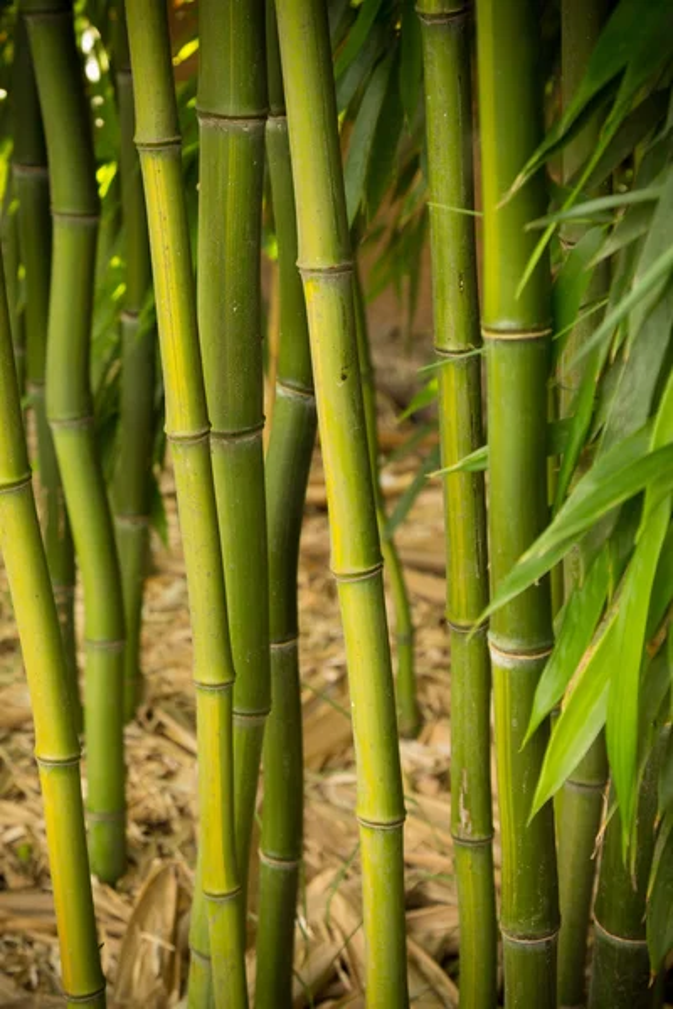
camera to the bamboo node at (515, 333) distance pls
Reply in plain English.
Relative to the camera, the bamboo node at (515, 333) sits at a depth of 4.2ft.
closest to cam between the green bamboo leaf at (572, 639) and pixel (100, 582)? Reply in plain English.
Looking at the green bamboo leaf at (572, 639) and pixel (100, 582), the camera sits closer to the green bamboo leaf at (572, 639).
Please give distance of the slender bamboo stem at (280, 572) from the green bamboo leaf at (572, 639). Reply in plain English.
The real-world distance between the slender bamboo stem at (280, 572) and the green bamboo leaf at (572, 639) is approximately 1.1ft.
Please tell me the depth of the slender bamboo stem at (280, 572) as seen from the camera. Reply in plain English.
In this image, the depth of the slender bamboo stem at (280, 572) is roughly 5.0ft.
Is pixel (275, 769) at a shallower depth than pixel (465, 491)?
No.
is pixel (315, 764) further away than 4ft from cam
Yes.
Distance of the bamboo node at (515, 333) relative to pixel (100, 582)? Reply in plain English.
The 3D distance between pixel (100, 582) and the bamboo node at (515, 333) comes to 2.1ft.
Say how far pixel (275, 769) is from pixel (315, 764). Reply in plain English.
Pixel (275, 769) and pixel (315, 764) sit about 2.3ft from each other.
